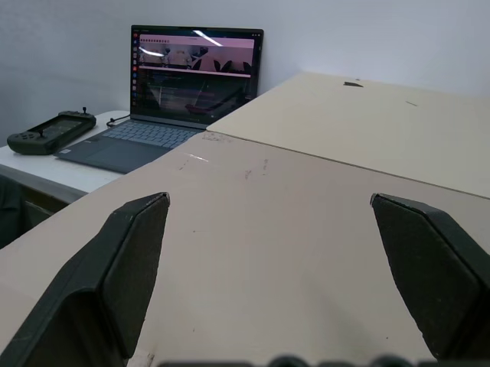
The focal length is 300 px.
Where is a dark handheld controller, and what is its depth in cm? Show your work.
Position in the image: (50, 130)
Endpoints: (14, 151), (93, 116)
Size in pixels = √((93 - 14)² + (151 - 116)²) = 86 px
Physical size ≈ 19.6 cm
Depth = focal length × physical size / size in pixels = 300 × 19.6 / 86 = 68.4 cm
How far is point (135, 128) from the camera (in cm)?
72.0
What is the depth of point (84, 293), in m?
0.058
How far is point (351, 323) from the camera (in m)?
0.139
